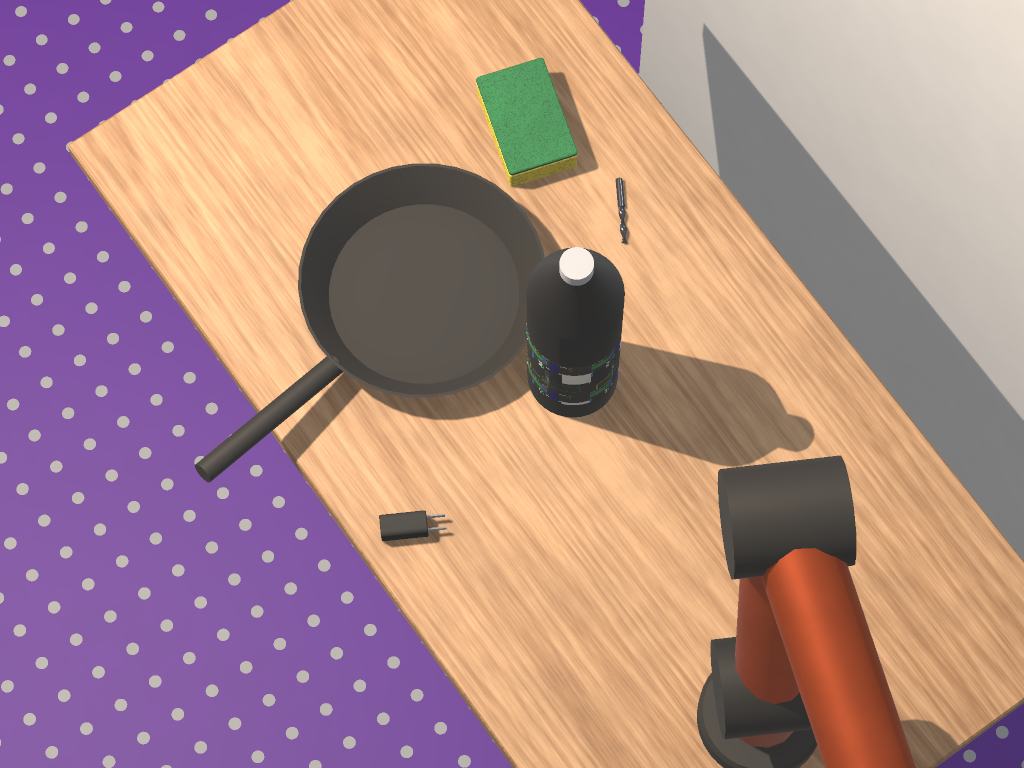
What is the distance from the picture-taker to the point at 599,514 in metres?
2.842

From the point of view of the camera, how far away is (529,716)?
2.783m

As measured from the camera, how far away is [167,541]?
3738 millimetres

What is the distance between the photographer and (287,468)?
3766 millimetres

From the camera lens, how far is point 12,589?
3.721 metres

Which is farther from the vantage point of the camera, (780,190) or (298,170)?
(780,190)

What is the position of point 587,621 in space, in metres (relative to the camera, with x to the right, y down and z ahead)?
(0.071, 0.224, 2.810)

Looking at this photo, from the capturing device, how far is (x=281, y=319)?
2.905 meters

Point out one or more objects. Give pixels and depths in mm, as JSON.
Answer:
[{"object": "sponge", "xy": [526, 122], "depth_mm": 2926}, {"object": "pan", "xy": [407, 291], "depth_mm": 2908}]

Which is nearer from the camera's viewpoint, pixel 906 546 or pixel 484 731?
pixel 906 546

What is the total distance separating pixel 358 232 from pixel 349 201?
0.124ft

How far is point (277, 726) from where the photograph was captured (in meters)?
3.665

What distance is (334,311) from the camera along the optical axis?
2.902 metres

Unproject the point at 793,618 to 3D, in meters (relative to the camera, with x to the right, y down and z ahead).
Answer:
(0.221, 0.184, 2.347)

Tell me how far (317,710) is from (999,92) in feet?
4.177

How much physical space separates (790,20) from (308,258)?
68.3 cm

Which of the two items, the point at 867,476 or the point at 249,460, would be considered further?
the point at 249,460

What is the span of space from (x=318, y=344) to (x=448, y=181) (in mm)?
212
